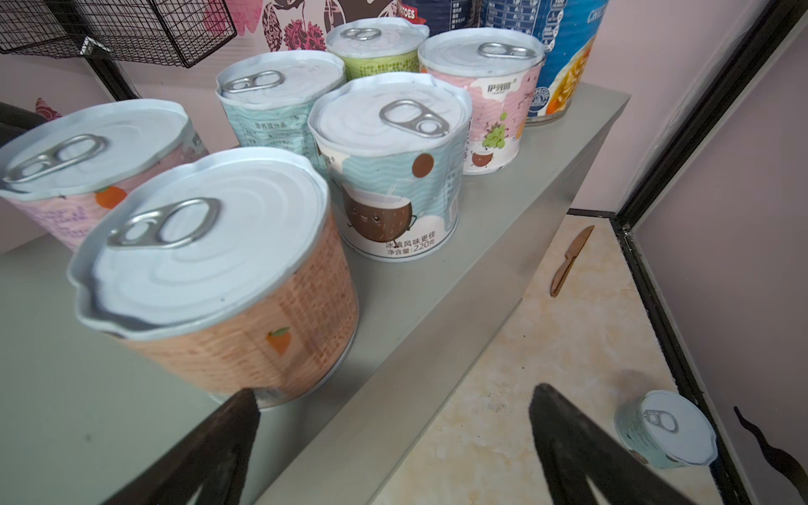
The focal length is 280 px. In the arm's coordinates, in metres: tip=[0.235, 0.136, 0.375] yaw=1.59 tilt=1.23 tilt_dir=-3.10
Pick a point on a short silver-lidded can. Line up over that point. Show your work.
Short silver-lidded can: pixel (666, 432)
Spot straight below the gripper: (411, 493)
Offset right in the picture ≈ 0.306 m
Offset up in the picture ≈ 0.044 m
Picture right, in the arm's axes = (cos(yaw), sin(yaw)) = (cos(1.59), sin(1.59)) = (-0.019, 1.000)
Picture up, in the arm's axes = (-sin(yaw), cos(yaw)) = (-1.000, -0.019)
Move = offset right × picture right + offset up × picture up = 0.306 × (-0.019, 1.000) + 0.044 × (-1.000, -0.019) = (-0.050, 0.305) m
Target = tip + move = (0.235, 0.136) + (-0.050, 0.305) = (0.185, 0.441) m
Distance to move = √((-0.050)² + 0.305²) = 0.309 m
Lined up to begin with (within 0.02 m)? 0.309 ≥ 0.02, so no
